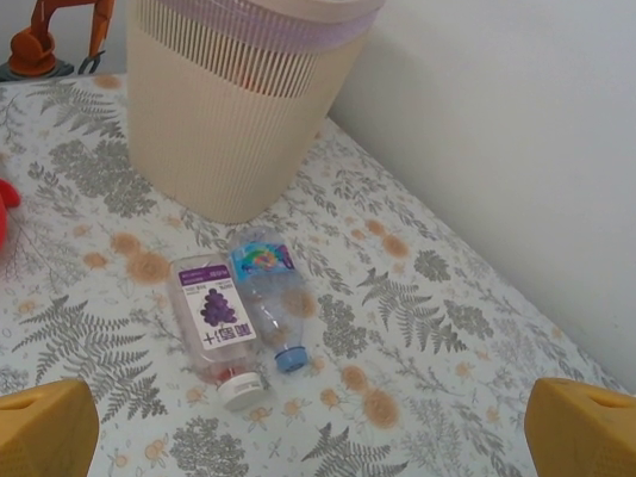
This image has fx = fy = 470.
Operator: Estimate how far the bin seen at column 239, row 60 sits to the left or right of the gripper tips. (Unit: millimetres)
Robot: left: 64 mm
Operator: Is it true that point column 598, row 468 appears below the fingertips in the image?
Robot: yes
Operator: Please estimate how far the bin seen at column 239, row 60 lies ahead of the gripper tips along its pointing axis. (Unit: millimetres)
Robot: 389 mm
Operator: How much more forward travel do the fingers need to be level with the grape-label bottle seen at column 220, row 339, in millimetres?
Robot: 280 mm
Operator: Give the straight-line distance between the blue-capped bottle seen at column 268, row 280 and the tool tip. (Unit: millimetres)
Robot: 411 mm
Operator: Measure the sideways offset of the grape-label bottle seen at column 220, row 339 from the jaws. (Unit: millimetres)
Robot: left: 82 mm
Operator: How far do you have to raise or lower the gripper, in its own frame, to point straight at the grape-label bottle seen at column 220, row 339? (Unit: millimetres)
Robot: down: 212 mm
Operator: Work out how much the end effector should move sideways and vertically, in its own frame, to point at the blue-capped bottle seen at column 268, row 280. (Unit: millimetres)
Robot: left: 43 mm and down: 197 mm
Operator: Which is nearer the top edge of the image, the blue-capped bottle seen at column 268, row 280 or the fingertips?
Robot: the blue-capped bottle seen at column 268, row 280
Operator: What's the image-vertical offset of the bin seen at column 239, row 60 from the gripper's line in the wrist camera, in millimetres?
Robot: up: 22 mm
